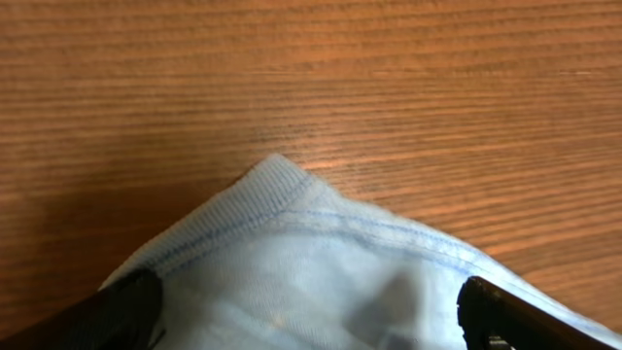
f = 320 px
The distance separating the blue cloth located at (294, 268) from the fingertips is 1.4 centimeters.
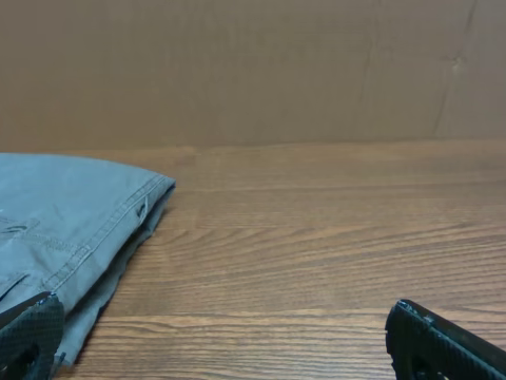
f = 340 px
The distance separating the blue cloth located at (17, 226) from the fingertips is 28.1 centimeters.
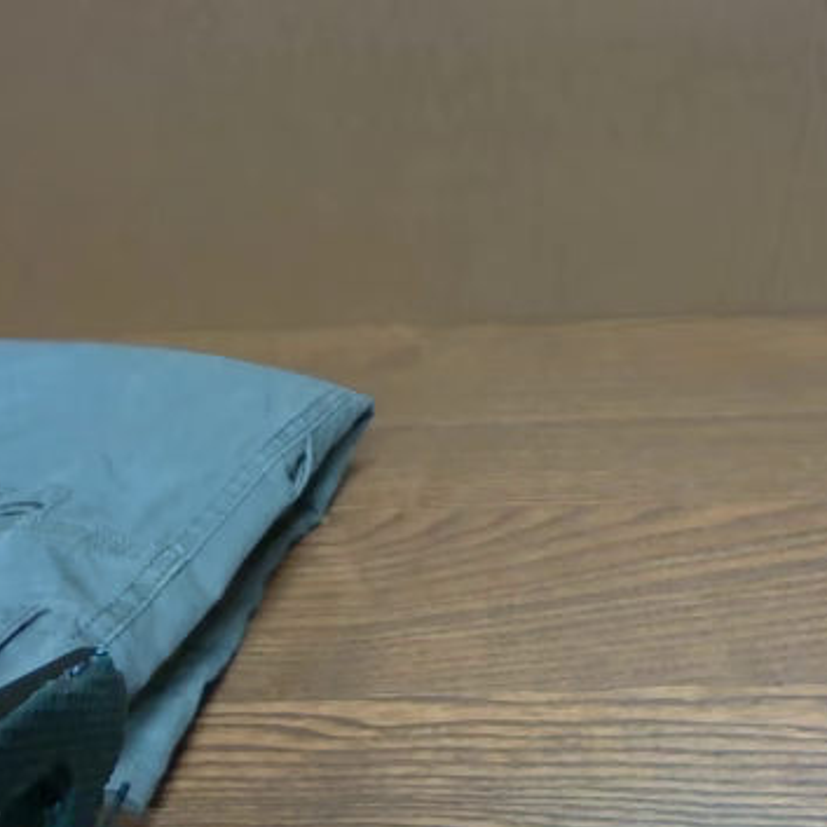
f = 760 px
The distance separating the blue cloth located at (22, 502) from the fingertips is 28.3 centimeters.
